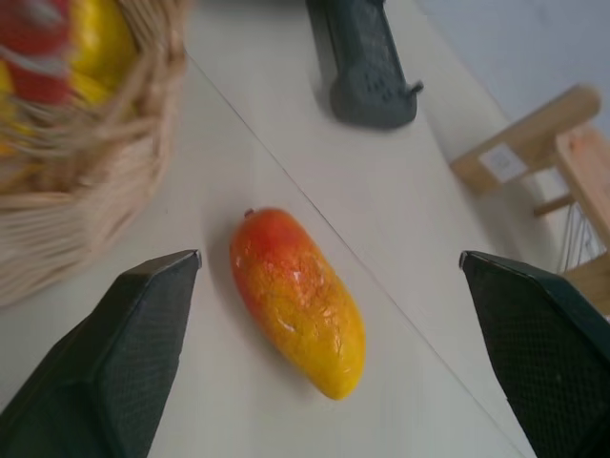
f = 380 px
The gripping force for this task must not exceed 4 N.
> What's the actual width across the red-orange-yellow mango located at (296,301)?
0.05 m
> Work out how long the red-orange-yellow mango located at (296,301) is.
0.11 m
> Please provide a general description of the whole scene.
A red, orange and yellow mango-like fruit lies on a pale surface, with the dark fingers of a gripper on either side of it. A woven basket holding yellow and red items stands at the upper left. A dark grey object is at the top, and a light wooden structure is at the right.
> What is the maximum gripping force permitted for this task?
4 N
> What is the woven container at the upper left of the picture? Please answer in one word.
Basket
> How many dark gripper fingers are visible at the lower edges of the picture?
Two gripper fingers are visible.
